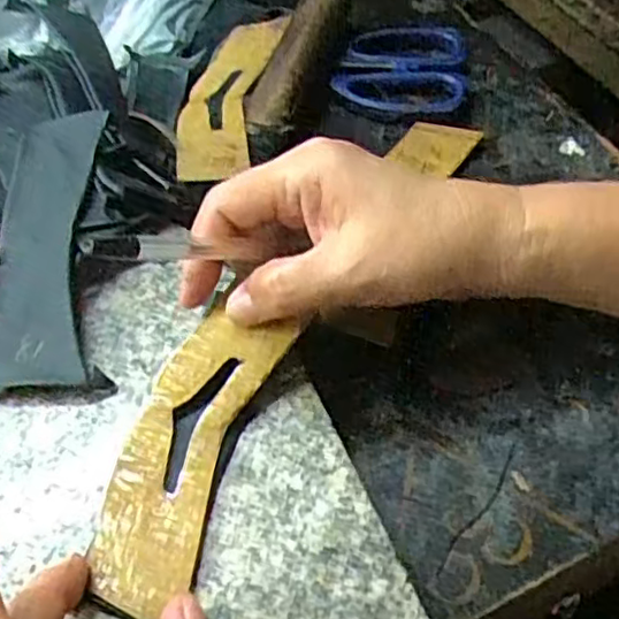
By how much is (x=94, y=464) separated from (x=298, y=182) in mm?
129

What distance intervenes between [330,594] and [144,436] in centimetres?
8.8

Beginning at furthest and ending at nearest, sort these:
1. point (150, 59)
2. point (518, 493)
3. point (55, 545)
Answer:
point (150, 59) → point (518, 493) → point (55, 545)

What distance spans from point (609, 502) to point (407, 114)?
0.780ft

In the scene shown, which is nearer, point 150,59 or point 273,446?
point 273,446

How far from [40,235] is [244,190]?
102mm

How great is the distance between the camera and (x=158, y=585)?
24.2 centimetres

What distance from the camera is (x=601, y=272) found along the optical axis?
0.282 m

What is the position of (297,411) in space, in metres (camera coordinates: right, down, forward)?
(-0.005, 0.039, 0.287)

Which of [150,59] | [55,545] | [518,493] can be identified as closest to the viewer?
[55,545]

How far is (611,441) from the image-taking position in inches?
11.58

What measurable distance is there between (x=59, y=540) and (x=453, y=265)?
17.0 cm

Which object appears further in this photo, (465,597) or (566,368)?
(566,368)

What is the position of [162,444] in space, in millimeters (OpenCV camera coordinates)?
(-54, 50, 273)

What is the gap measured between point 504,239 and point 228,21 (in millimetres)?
278

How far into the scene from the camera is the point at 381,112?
0.422 meters

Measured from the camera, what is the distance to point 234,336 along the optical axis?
0.292m

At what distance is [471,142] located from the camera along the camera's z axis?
39.7 cm

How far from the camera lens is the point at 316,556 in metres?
0.252

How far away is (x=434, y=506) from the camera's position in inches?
11.09

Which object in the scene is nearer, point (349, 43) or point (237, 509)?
point (237, 509)

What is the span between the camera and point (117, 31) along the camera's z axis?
0.459m

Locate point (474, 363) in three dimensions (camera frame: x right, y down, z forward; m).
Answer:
(0.071, 0.023, 0.318)
